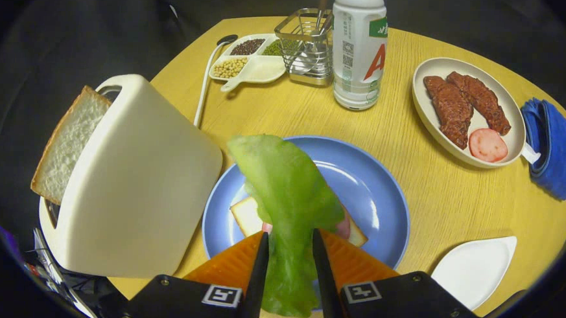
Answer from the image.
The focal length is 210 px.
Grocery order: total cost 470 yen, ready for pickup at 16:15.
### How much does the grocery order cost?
470 yen

### Please give distance of the cream toaster located at (137, 186) from the blue plate located at (374, 192).
About 22.5 cm apart.

### What's the distance from my viewpoint to the white bottle located at (359, 43)?
I'd say 16.5 cm.

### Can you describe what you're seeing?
I'm holding a lettuce leaf over a blue plate with bread on it, on a wooden table with a toaster, a white bottle, a divided dish of small round items and a pan holding meat and a tomato slice.

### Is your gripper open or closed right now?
Partly closed, gripping something green

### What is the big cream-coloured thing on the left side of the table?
It's a toaster with a slice of bread sticking out of it.

### Has the spot located at (426, 102) got more than 59 cm of space between it and the camera? Reply YES or NO.
NO

